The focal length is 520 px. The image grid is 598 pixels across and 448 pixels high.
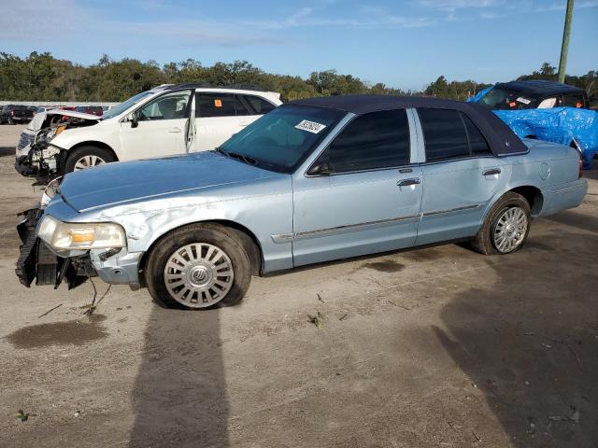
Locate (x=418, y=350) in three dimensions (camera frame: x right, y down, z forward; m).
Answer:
(0.81, 0.86, 3.53)

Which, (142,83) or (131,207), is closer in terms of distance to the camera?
(131,207)

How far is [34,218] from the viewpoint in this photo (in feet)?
14.1

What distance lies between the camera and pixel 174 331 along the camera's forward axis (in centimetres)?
369

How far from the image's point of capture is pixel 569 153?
568cm

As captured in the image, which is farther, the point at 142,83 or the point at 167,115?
the point at 142,83

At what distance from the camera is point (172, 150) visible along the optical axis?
8.38m

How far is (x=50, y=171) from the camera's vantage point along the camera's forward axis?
825cm

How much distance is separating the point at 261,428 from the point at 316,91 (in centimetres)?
4711

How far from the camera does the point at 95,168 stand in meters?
4.64

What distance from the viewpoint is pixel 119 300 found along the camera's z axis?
4.20 metres

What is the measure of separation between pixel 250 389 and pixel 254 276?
1833mm

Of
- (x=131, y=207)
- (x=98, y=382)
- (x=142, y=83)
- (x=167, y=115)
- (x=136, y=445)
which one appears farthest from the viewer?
(x=142, y=83)

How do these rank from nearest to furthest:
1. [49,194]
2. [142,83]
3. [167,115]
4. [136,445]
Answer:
[136,445] < [49,194] < [167,115] < [142,83]

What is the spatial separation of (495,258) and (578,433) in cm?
289

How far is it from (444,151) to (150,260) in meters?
2.80

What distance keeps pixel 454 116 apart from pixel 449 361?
254 cm

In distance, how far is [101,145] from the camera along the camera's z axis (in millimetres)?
8133

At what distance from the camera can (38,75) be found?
5397cm

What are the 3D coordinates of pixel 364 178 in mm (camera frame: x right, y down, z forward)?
(551, -379, 4324)

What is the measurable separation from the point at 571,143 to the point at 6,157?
13162mm

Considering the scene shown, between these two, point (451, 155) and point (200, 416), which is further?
point (451, 155)

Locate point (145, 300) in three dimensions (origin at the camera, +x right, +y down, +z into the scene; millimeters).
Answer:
(-1249, 619, 4203)
